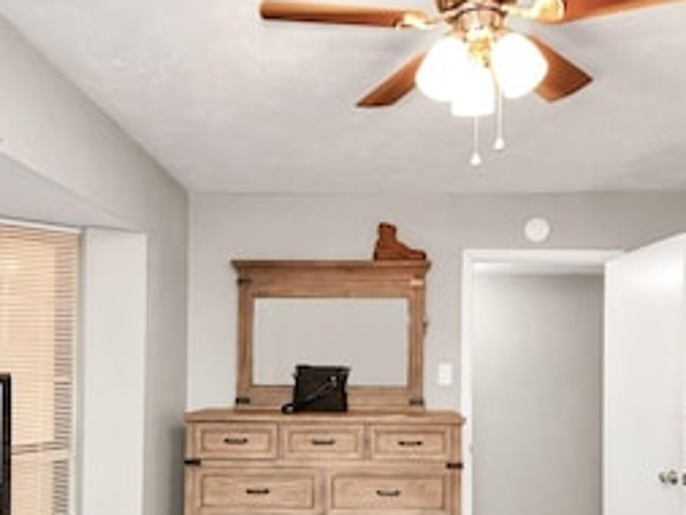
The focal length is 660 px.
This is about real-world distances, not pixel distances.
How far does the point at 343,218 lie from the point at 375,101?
182 centimetres

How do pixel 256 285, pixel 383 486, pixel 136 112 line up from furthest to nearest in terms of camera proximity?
pixel 256 285 > pixel 383 486 > pixel 136 112

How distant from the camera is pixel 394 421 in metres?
3.11

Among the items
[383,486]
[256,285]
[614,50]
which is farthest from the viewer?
[256,285]

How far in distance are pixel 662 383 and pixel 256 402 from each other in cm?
206

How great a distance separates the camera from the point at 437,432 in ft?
10.1

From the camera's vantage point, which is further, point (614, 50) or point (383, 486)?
point (383, 486)

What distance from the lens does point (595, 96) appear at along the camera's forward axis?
94.1 inches

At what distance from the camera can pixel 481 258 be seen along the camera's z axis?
3649mm

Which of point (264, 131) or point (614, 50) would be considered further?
point (264, 131)

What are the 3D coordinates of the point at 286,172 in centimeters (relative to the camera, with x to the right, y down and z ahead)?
(-27, -39, 331)

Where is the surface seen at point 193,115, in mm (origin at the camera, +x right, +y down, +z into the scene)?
(-554, -507, 2588)

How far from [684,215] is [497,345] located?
1.60 m

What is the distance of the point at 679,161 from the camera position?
311 cm

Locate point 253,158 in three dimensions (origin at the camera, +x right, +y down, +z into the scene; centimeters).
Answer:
(-40, -42, 311)

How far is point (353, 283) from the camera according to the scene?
3.62 meters

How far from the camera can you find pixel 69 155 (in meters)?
2.30

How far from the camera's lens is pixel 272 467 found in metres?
3.08

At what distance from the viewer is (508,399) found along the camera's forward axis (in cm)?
468

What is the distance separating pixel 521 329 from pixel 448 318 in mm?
1358

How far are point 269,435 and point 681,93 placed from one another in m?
2.22

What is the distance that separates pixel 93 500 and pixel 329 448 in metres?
1.08

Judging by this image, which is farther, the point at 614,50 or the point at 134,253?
the point at 134,253
